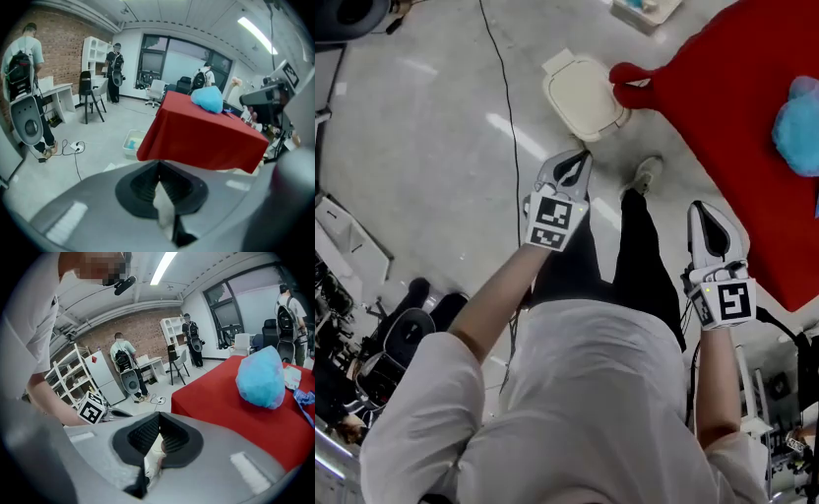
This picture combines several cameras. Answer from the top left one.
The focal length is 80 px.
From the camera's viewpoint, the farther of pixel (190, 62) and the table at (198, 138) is pixel (190, 62).
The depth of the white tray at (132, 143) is 3 ft.
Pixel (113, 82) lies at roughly 5 ft from the camera.
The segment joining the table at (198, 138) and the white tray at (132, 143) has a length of 3 ft.
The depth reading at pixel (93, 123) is 4 ft.
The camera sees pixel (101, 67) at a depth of 6 ft.
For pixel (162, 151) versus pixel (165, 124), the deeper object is pixel (162, 151).
